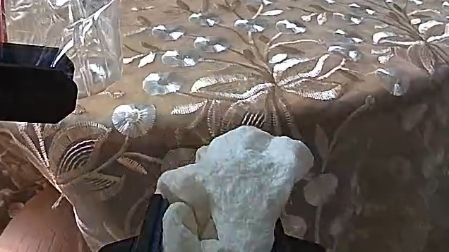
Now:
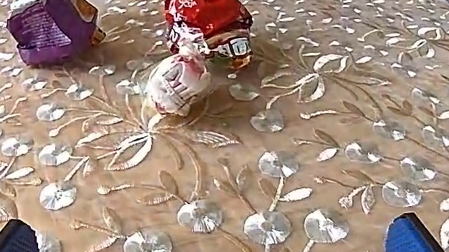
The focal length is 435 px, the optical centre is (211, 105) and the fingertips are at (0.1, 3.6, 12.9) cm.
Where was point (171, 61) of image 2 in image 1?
out of view
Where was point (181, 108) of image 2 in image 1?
out of view
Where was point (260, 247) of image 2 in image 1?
[245, 33]
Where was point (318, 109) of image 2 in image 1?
out of view
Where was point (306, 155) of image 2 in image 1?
out of view
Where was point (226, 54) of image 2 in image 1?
out of view
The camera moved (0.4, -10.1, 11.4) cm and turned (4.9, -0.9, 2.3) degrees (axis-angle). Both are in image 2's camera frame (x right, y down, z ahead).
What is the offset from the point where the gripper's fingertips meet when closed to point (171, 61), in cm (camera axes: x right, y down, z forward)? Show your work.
In image 1: out of view, so can't triangulate
Depth ≈ 28.6 cm
Right of the camera = (x - centre x) × depth / focal length = (171 - 211) × 28.6 / 435 = -2.6 cm
Down from the camera = (y - centre y) × depth / focal length = (61 - 105) × 28.6 / 435 = -2.9 cm
Offset = (right, down, depth) - fingertips = (-2.6, -2.9, 28.6) - (0.1, 3.6, 12.9) = (-2.7, -6.5, 15.7) cm
Between the fingers? no
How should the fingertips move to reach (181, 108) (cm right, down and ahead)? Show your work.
In image 1: out of view, so can't triangulate
Depth ≈ 29.9 cm
Right of the camera = (x - centre x) × depth / focal length = (181 - 211) × 29.9 / 435 = -2.1 cm
Down from the camera = (y - centre y) × depth / focal length = (108 - 105) × 29.9 / 435 = 0.2 cm
Offset = (right, down, depth) - fingertips = (-2.1, 0.2, 29.9) - (0.1, 3.6, 12.9) = (-2.2, -3.4, 17.0) cm
Between the fingers? no
